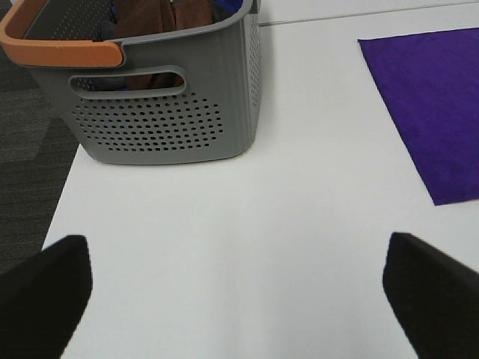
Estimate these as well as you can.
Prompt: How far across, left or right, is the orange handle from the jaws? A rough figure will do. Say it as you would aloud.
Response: left nineteen centimetres

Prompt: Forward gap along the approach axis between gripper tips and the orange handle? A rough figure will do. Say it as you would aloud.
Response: twenty-seven centimetres

